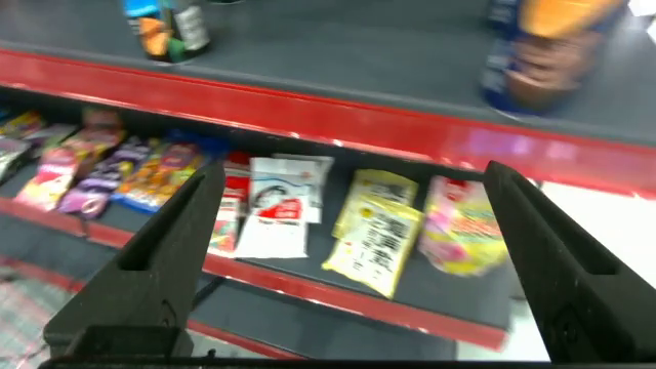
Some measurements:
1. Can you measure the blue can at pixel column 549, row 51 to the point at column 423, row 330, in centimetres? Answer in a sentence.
As the crow flies, the blue can at pixel column 549, row 51 to the point at column 423, row 330 is 55.1 centimetres.
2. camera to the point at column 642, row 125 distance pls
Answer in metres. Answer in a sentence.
The point at column 642, row 125 sits 0.256 metres from the camera.
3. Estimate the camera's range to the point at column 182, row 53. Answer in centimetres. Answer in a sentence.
The distance between the lens and the point at column 182, row 53 is 32.4 centimetres.
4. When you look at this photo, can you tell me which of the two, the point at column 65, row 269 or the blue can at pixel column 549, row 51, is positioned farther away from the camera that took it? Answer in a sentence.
Ranking the point at column 65, row 269 and the blue can at pixel column 549, row 51 by depth, the farther comes out as the point at column 65, row 269.
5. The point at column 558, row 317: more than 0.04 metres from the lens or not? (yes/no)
Yes
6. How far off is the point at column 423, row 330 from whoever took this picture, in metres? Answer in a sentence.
From the viewpoint of this photo, the point at column 423, row 330 is 0.632 metres away.
